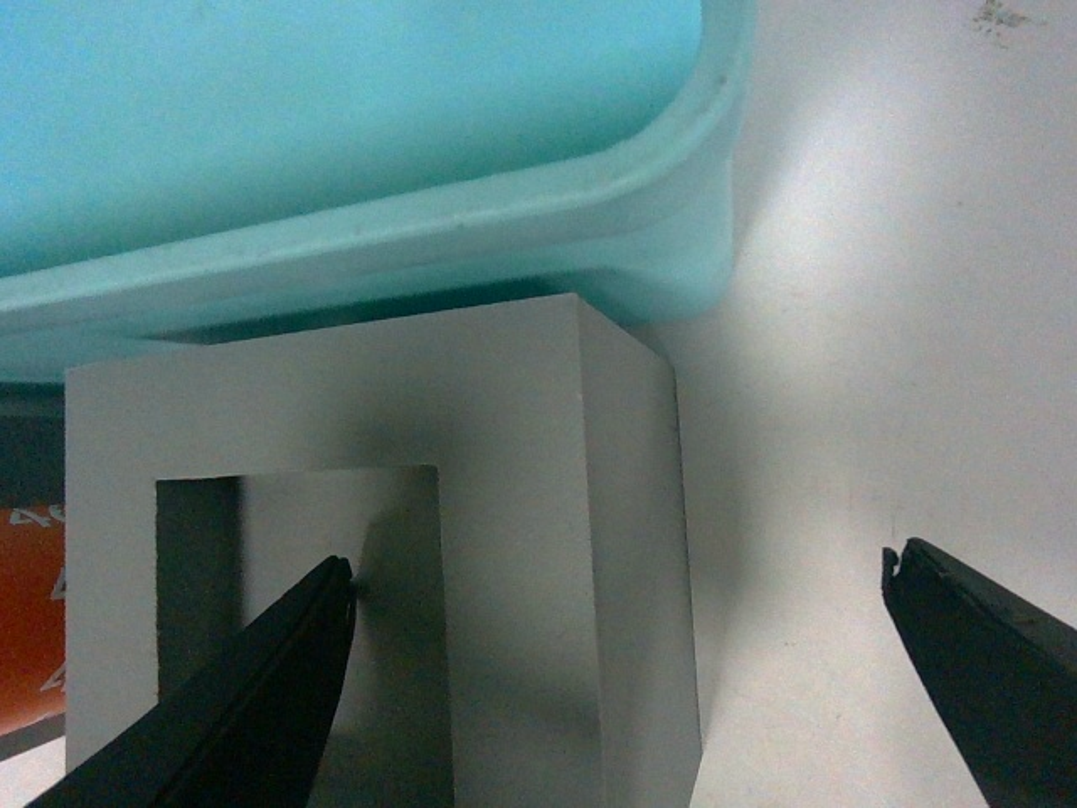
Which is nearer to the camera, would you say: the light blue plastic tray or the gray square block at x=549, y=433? The gray square block is closer.
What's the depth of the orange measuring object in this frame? That's 5.1 in.
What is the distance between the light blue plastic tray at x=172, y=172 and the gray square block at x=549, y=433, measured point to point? Straight line: 7.5 in.
